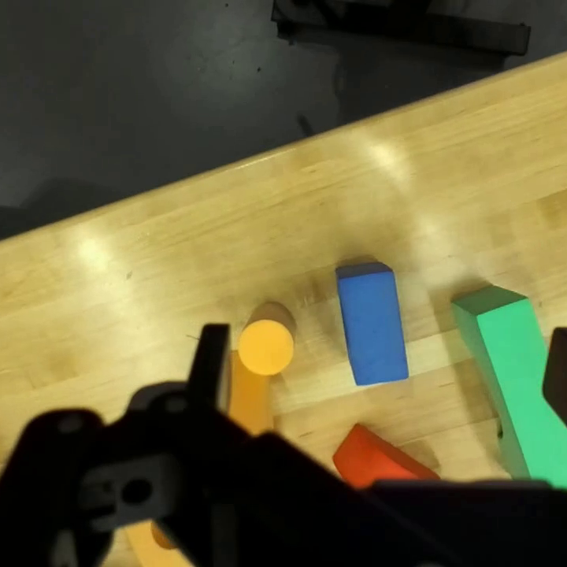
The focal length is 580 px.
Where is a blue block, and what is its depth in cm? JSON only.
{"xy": [366, 280], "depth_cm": 38.0}
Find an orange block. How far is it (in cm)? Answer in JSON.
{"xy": [369, 461], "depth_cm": 43.6}
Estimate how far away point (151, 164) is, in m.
1.488
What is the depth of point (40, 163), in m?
1.506
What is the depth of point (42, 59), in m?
1.476
